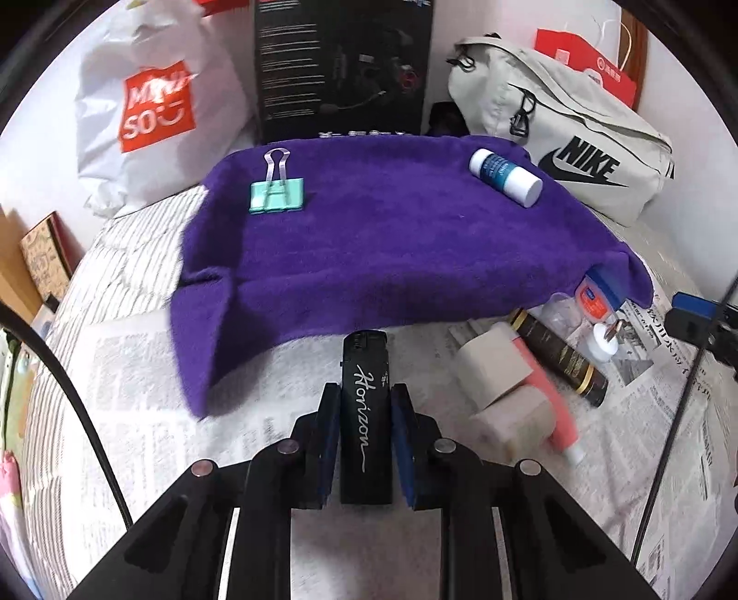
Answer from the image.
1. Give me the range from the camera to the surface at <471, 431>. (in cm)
About 11.4 cm.
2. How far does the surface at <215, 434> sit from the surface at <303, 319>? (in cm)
About 7.0 cm.
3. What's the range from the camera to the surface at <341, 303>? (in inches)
About 5.1 in.
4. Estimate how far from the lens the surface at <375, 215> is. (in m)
About 0.208 m.
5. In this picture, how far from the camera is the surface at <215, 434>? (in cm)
About 11.1 cm.
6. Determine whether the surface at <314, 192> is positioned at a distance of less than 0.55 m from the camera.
Yes.
